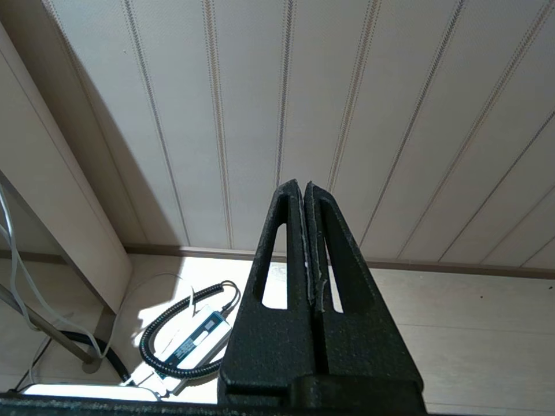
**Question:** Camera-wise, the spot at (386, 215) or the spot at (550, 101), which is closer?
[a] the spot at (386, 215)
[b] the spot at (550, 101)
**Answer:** b

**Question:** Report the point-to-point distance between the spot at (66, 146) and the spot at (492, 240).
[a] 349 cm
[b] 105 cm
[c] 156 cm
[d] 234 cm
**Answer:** b

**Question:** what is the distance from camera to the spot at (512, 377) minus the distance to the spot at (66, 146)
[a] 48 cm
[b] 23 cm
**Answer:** b

